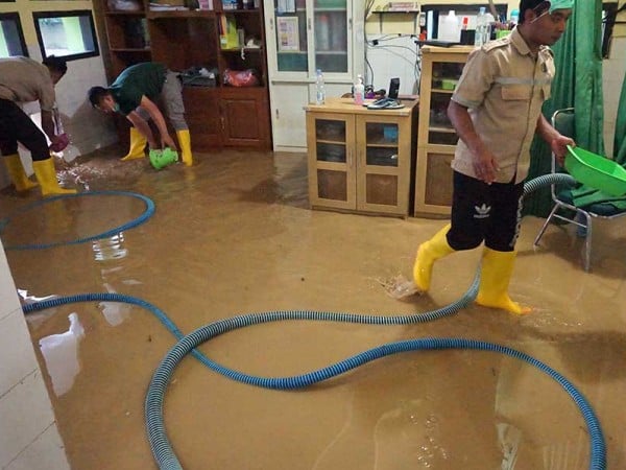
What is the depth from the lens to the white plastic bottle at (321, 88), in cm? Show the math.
Opposite edges: (320, 69), (320, 104)
Physical size parallel to the image plane ≈ 24.5 cm
Size in pixels = 104 − 69 = 35 px
Focal length ≈ 520 px
Depth = focal length × physical size / size in pixels = 520 × 24.5 / 35 = 364.0 cm
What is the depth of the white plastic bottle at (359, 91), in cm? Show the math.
Opposite edges: (359, 74), (358, 105)
Physical size parallel to the image plane ≈ 21.3 cm
Size in pixels = √((359 − 358)² + (105 − 74)²) = 31 px
Depth = focal length × physical size / size in pixels = 520 × 21.3 / 31 = 357.3 cm
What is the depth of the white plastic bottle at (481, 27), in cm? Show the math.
Opposite edges: (483, 6), (481, 45)
Physical size parallel to the image plane ≈ 24.3 cm
Size in pixels = √((483 − 481)² + (45 − 6)²) = 39 px
Depth = focal length × physical size / size in pixels = 520 × 24.3 / 39 = 324.0 cm
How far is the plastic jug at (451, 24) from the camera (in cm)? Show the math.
Opposite edges: (451, 10), (451, 42)
Physical size parallel to the image plane ≈ 27.3 cm
Size in pixels = 42 − 10 = 32 px
Depth = focal length × physical size / size in pixels = 520 × 27.3 / 32 = 443.6 cm
